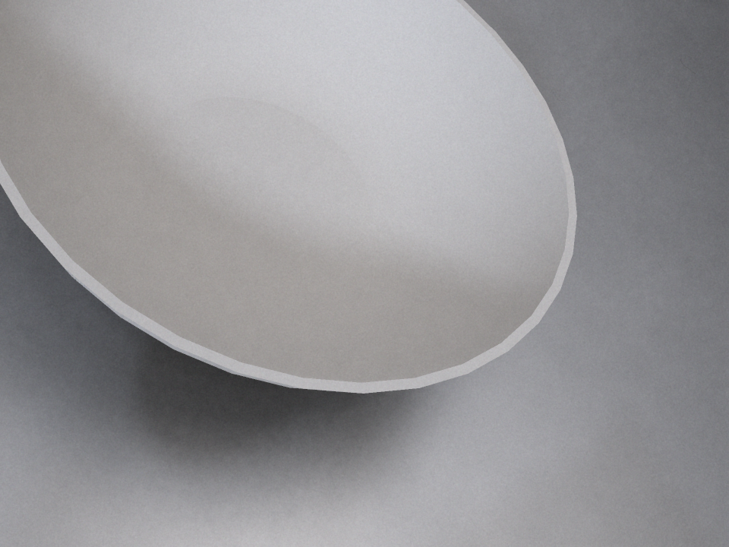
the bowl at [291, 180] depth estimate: 33.8 centimeters
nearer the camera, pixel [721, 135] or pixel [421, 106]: pixel [421, 106]
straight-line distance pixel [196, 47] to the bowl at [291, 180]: 5.8 centimeters
